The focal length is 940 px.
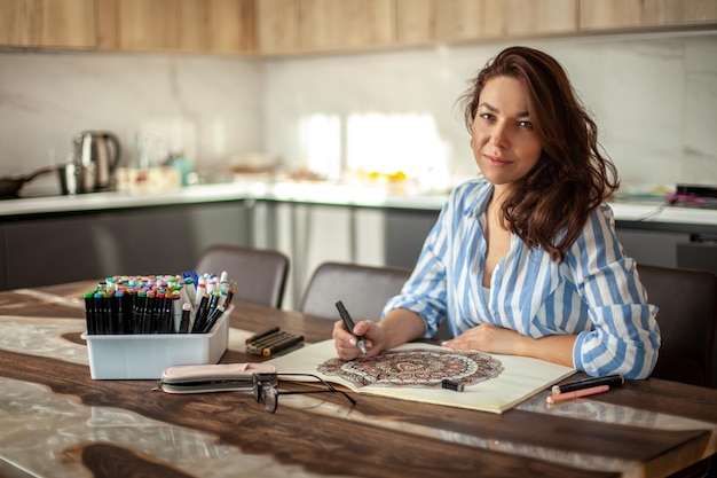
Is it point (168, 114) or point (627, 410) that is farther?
point (168, 114)

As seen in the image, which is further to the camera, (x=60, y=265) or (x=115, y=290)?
(x=60, y=265)

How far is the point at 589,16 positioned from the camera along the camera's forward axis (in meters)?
3.81

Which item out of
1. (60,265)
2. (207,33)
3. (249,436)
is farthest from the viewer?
(207,33)

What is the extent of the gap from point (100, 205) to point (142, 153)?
0.79 m

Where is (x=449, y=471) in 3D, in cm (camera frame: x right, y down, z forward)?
(12, 30, 120)

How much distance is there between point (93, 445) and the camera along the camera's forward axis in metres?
1.32

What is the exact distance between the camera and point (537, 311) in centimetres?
190

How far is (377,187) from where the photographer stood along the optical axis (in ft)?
15.1

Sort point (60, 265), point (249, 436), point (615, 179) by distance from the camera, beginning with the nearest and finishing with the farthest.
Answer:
point (249, 436), point (615, 179), point (60, 265)

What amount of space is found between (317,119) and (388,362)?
146 inches

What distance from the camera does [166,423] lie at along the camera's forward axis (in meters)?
1.42

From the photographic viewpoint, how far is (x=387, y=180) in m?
4.60

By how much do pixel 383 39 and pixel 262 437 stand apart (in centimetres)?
342

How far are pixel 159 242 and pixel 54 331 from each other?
7.85 ft

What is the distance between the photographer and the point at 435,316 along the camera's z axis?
6.82 feet

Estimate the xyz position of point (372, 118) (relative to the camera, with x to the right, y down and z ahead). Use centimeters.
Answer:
(8, -65, 507)

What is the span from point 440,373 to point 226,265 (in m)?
1.24

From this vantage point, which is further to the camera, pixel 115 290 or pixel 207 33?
pixel 207 33

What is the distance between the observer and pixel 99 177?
4.58 metres

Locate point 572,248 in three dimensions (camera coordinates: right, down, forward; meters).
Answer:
(0.42, 0.02, 1.86)

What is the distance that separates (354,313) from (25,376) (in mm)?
911

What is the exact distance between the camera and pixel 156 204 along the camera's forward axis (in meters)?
4.41
